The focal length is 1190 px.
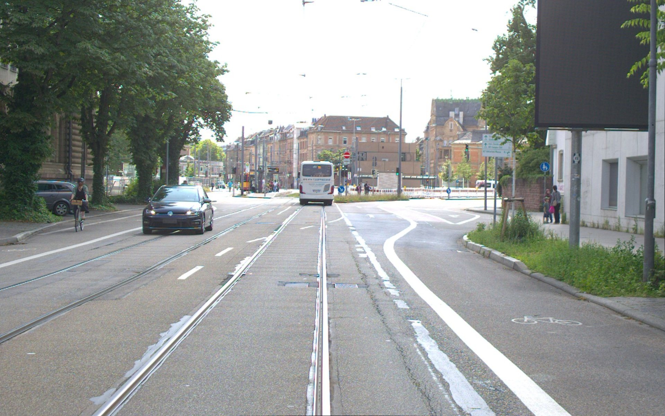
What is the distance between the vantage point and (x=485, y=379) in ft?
31.6

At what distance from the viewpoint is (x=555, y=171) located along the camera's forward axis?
251 ft

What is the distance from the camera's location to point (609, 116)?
24504 millimetres

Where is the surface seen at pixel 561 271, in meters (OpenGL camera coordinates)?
(4.19, -1.21, -21.51)

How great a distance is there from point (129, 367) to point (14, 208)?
3513 cm

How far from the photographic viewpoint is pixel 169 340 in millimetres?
11686

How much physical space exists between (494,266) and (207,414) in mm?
16989

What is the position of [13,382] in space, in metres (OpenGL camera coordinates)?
(-2.38, -1.34, -8.92)

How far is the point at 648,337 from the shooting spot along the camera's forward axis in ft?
42.8

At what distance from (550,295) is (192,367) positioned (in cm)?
957

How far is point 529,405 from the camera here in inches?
334

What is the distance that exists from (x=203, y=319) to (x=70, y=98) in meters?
31.9

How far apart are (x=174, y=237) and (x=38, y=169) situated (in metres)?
14.0

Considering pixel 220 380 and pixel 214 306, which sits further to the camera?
pixel 214 306

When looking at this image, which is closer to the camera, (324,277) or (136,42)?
(324,277)

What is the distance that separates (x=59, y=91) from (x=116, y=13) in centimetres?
381

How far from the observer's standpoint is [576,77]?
24598 mm

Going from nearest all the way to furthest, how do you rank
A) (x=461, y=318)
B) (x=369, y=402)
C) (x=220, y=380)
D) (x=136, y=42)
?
(x=369, y=402) < (x=220, y=380) < (x=461, y=318) < (x=136, y=42)

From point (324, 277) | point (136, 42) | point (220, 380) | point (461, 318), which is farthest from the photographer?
point (136, 42)

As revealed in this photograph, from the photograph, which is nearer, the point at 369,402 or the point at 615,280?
the point at 369,402

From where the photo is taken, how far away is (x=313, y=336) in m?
12.1

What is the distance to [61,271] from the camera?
66.3 ft

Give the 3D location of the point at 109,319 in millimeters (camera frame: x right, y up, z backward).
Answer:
(-2428, -1268, -13051)
